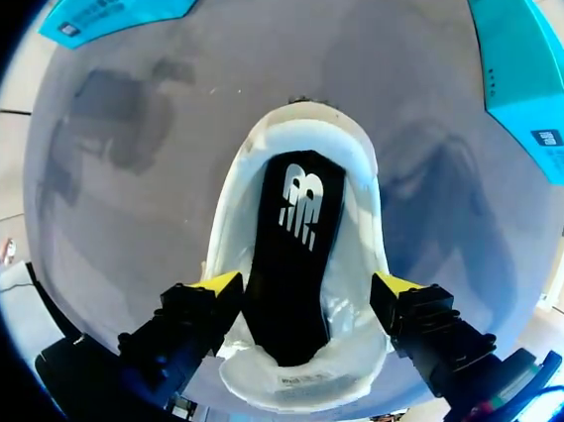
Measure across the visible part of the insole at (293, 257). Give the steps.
Actual span ≈ 5.4 cm
Edges: (254, 254), (326, 261)
Span in the image = √((326 - 254)² + (261 - 254)²) = 72 px
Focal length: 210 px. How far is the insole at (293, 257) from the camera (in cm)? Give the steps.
Distance from the camera = focal length × actual span / span in the image = 210 × 5.4 / 72 = 15.8 cm
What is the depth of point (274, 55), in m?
0.166
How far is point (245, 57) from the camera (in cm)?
16.3
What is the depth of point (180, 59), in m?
0.155
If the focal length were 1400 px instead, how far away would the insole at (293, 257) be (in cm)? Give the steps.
Distance from the camera = focal length × actual span / span in the image = 1400 × 5.4 / 72 = 105.0 cm
